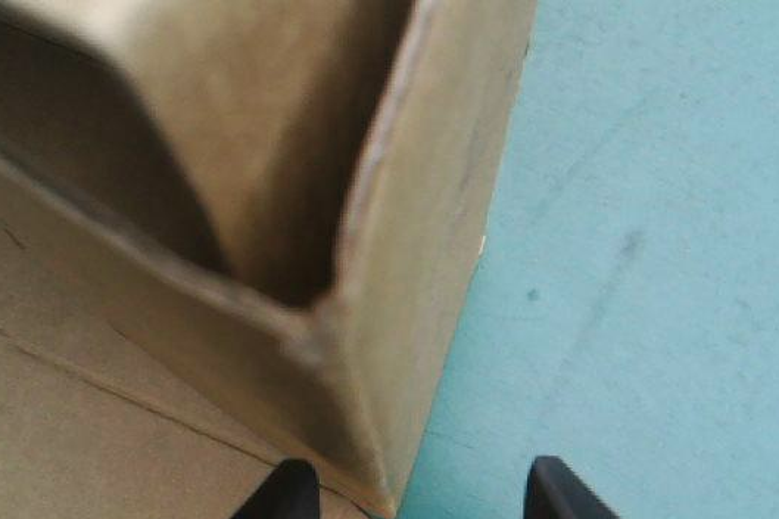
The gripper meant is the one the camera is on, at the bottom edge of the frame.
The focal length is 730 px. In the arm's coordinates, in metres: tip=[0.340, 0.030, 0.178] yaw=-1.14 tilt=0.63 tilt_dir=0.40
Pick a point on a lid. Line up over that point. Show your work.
Lid: pixel (69, 487)
Spot straight below the gripper: (399, 515)
Error right in the image: about -0.098 m
Error up in the image: about 0.007 m
Image right, in the arm's axes = (cos(yaw), sin(yaw)) = (cos(-1.14), sin(-1.14)) = (0.418, -0.909)
Image up, in the arm's axes = (-sin(yaw), cos(yaw)) = (0.909, 0.418)
Move = error right * image right + error up * image up = -0.098 * (0.418, -0.909) + 0.007 * (0.909, 0.418) = (-0.035, 0.092) m
Target = tip + move = (0.340, 0.030) + (-0.035, 0.092) = (0.305, 0.122) m
Distance to move = sqrt((-0.035)^2 + 0.092^2) = 0.098 m
Lined up before the move (within 0.02 m)? 0.098 >= 0.02, so no
